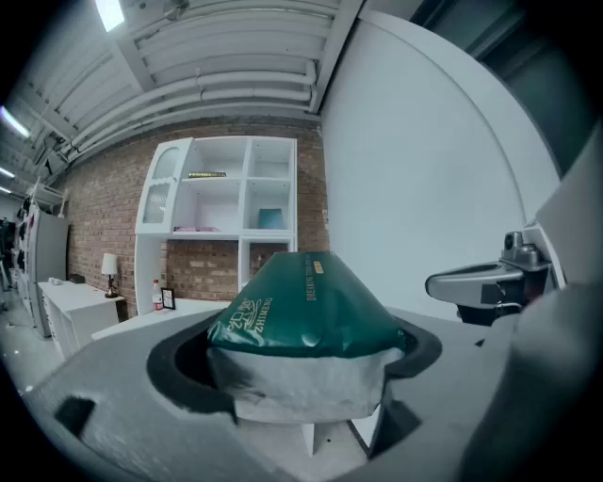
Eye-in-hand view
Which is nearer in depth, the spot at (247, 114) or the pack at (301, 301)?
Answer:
The pack at (301, 301), it seems.
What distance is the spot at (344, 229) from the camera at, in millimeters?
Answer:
Roughly 909 millimeters from the viewpoint.
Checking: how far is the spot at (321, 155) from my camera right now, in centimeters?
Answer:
Maybe 121.0 centimeters.
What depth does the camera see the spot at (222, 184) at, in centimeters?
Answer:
Estimated at 76.1 centimeters.
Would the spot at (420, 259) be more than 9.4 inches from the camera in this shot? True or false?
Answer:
True.
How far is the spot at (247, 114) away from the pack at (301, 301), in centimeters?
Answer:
Somewhere around 178.8 centimeters.
